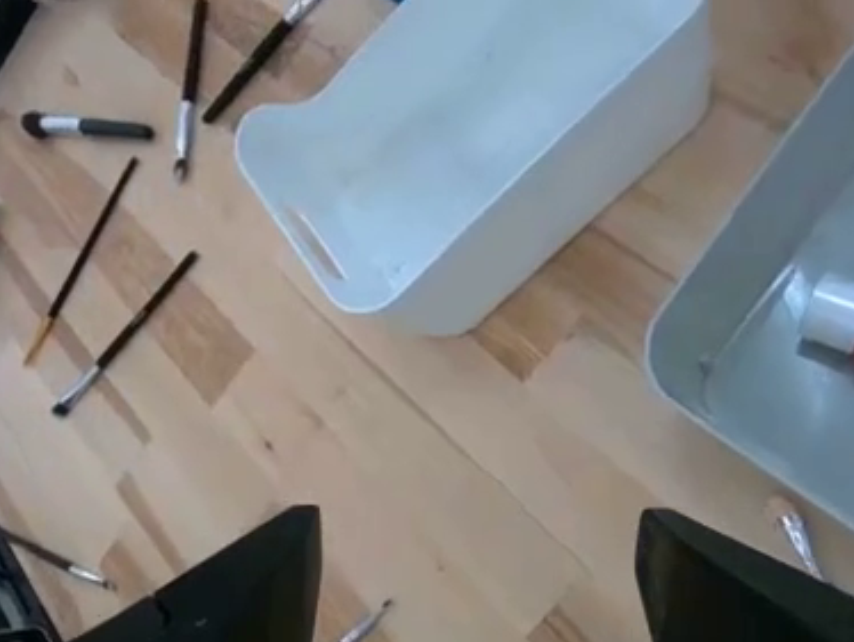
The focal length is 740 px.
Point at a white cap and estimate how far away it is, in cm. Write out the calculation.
Location: (846, 300)
Edge pixels: (828, 347), (850, 282)
Span in the image = √((850 - 828)² + (347 - 282)²) = 69 px
Physical span ≈ 2.5 cm
Distance from the camera = focal length × physical span / span in the image = 740 × 2.5 / 69 = 26.8 cm
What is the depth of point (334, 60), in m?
0.452
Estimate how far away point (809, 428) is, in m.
0.299
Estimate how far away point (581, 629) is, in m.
0.327
